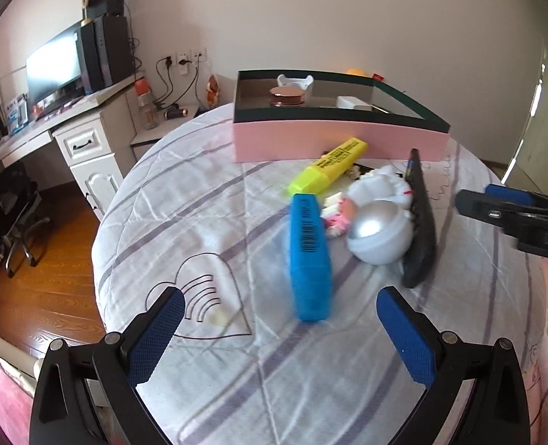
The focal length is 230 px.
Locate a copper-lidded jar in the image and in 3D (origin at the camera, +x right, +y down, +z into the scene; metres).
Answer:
(288, 96), at (0.017, -0.149, 0.245)

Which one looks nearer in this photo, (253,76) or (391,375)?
(391,375)

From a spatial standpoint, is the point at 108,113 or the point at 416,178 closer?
the point at 416,178

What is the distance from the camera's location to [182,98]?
1.15 m

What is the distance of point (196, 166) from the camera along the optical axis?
23.1cm

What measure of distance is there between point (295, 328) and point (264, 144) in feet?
0.59

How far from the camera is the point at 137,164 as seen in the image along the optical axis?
0.816 feet

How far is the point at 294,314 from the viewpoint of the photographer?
0.13m

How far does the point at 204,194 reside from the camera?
0.20 metres

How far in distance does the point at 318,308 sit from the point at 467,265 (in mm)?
146

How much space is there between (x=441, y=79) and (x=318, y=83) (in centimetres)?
159.9

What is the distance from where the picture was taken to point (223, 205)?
19.1cm

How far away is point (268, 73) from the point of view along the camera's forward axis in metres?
0.36

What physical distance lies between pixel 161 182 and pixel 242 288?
14.5cm

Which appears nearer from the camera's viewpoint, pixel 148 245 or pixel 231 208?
pixel 148 245

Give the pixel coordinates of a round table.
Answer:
(247, 388)

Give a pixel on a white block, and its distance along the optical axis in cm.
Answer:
(354, 104), 32.2 cm

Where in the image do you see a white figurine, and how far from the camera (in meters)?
[382,188], 0.152 meters

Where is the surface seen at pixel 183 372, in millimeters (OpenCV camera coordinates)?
(-50, 83, 101)

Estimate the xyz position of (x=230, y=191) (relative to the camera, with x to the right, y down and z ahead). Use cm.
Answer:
(-3.9, -2.8, 20.4)

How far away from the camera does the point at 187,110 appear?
1.12 meters
